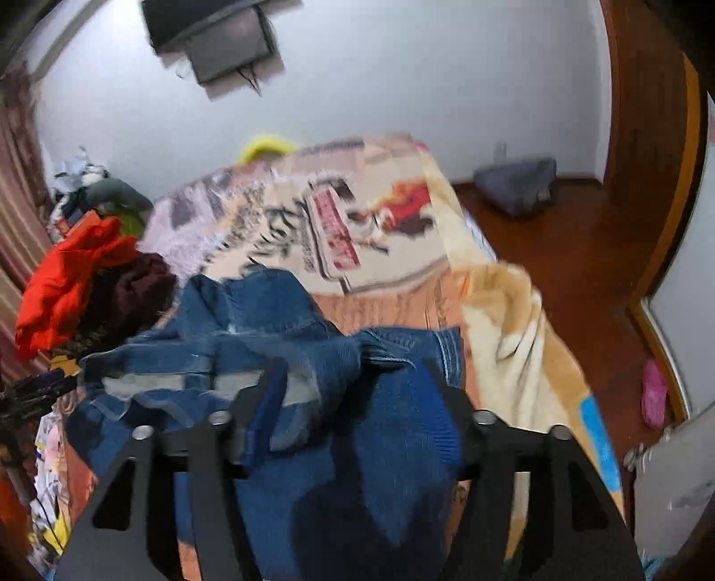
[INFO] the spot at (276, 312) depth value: 28.8 centimeters
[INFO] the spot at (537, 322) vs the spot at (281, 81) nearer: The spot at (537, 322)
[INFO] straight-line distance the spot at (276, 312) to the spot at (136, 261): 32.3 centimeters
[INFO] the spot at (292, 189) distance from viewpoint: 54.1 centimeters
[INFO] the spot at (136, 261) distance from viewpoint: 38.1 centimeters
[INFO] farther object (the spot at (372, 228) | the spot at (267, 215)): The spot at (267, 215)
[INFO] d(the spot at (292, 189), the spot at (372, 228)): 21.6 centimeters
